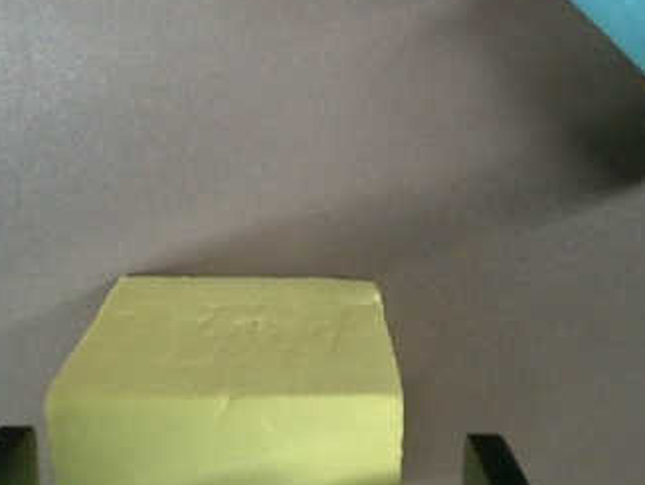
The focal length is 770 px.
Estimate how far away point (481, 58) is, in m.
0.17
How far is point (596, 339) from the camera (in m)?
0.19
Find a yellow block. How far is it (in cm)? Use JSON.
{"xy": [224, 410], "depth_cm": 13.2}
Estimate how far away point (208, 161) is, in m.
0.18
